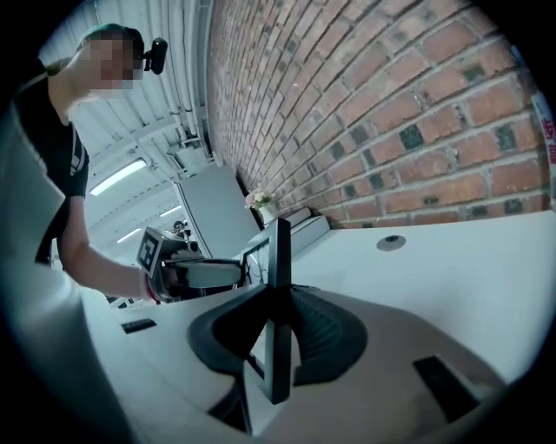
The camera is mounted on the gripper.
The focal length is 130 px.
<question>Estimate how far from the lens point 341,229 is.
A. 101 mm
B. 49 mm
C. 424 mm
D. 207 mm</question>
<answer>C</answer>
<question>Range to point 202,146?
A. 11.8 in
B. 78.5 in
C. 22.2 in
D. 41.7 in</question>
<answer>B</answer>
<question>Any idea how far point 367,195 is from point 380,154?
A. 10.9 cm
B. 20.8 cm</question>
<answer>A</answer>
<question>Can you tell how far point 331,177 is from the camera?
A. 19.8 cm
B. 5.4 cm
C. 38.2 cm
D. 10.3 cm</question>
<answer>C</answer>
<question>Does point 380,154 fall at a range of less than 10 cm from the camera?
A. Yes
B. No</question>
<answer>B</answer>
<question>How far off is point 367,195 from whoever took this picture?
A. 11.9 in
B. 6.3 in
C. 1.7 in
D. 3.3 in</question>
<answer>A</answer>
